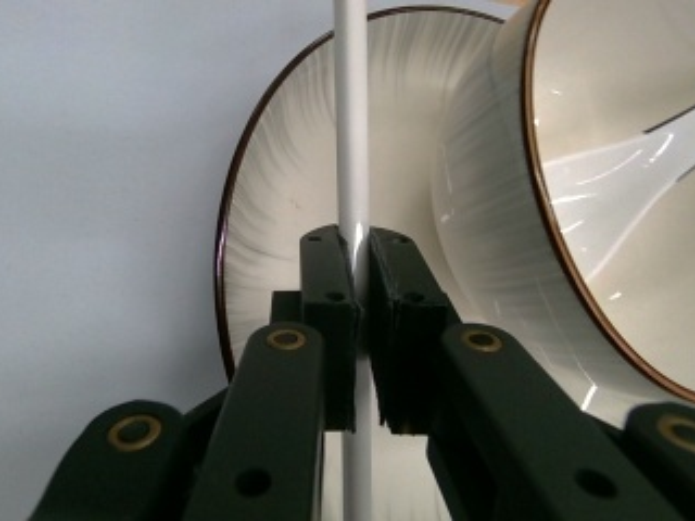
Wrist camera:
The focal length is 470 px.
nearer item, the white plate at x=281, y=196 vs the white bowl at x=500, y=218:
the white bowl
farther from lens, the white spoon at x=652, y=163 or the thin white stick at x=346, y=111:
the white spoon
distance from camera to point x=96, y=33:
5.4 in
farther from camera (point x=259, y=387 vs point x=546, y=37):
point x=546, y=37
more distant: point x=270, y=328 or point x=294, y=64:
point x=294, y=64
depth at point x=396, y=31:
6.0 in
